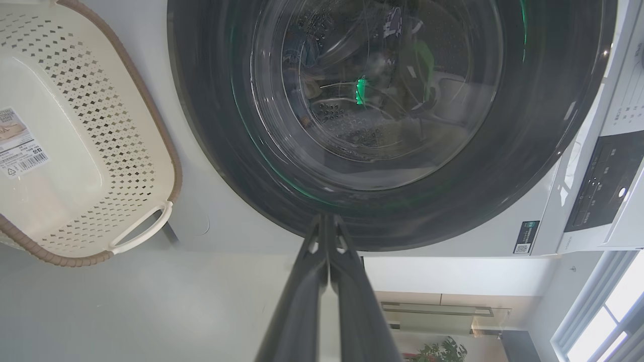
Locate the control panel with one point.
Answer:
[604, 186]

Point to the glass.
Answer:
[347, 85]

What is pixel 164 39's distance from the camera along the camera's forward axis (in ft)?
0.957
